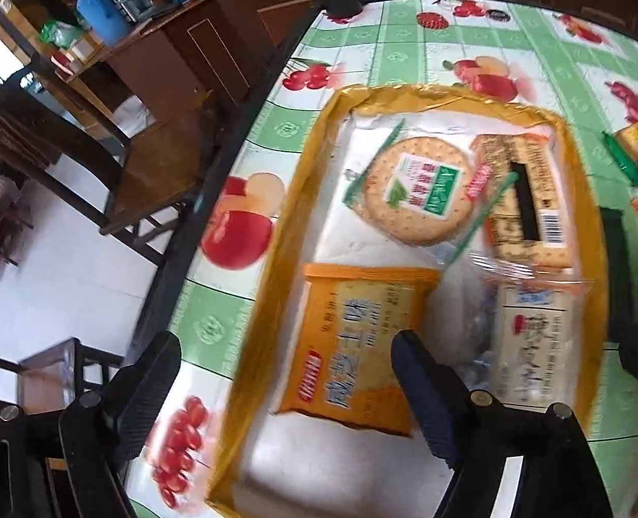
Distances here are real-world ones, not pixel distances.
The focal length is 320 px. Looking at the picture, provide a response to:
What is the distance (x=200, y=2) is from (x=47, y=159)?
2803 millimetres

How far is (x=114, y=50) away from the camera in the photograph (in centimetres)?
90.0

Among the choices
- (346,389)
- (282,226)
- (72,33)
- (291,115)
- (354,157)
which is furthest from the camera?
(72,33)

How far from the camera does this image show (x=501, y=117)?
18.6 centimetres

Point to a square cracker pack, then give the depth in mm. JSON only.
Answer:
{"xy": [531, 200], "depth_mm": 161}

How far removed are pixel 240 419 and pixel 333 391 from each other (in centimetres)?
5.0

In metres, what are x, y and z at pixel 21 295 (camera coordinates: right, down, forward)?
(-2.211, 0.305, 1.568)

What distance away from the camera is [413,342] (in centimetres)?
10.2

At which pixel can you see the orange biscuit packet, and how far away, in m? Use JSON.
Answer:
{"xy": [355, 340], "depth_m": 0.160}

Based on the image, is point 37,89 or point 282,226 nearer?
point 282,226

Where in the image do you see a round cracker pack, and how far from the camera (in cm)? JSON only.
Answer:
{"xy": [418, 190], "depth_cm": 18.0}

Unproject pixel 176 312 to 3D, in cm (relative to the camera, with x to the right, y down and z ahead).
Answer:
(-10.2, 4.0, 20.8)

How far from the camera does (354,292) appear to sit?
17.1cm

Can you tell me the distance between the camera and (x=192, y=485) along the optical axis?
16.0 cm

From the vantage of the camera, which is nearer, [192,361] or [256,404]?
[256,404]

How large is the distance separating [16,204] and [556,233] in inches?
140.96

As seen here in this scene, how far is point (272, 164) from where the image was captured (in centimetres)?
25.3

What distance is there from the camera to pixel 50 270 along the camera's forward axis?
1526 mm

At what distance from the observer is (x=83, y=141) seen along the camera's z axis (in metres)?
0.653

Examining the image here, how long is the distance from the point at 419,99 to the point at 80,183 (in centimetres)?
251.7
